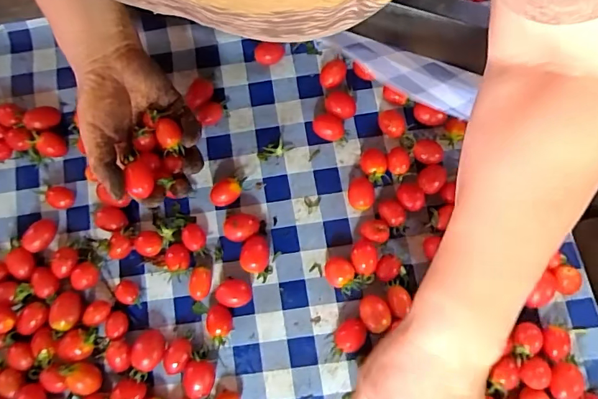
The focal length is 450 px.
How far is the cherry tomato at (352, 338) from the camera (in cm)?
38.9
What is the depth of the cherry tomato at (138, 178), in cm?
36.2
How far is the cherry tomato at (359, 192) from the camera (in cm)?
41.4
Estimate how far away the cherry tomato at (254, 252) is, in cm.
40.5
